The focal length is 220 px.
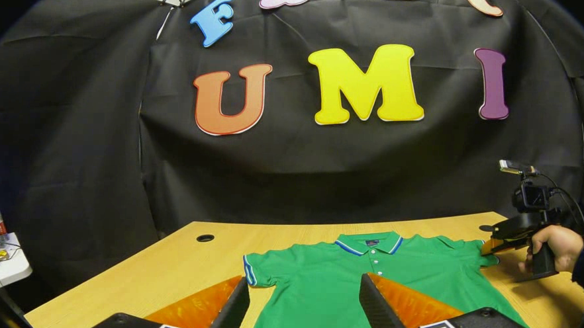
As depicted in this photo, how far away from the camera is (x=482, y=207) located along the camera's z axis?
0.532 meters

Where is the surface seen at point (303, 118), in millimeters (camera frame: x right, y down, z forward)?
(34, -162, 642)

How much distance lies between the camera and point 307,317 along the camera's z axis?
226 mm

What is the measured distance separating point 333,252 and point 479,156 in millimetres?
615

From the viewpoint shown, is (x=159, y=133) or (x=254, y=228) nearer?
(x=254, y=228)

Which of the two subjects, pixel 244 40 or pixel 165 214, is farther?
pixel 165 214

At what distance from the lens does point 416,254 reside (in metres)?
0.334

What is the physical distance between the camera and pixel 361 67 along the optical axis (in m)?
0.576

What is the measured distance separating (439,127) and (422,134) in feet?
0.228

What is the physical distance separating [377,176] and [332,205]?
6.93 inches

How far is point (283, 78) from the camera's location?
65.0 centimetres

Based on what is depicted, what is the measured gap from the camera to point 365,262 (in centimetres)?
35.5

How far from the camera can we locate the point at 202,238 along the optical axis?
52.3 cm

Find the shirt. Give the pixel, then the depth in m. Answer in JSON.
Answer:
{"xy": [319, 301], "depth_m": 0.260}

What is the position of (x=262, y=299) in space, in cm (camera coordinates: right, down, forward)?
(-5.2, 24.7, 27.5)

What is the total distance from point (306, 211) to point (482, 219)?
2.017 ft

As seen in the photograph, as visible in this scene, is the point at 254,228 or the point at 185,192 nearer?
the point at 254,228

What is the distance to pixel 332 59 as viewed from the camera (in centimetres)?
59.6
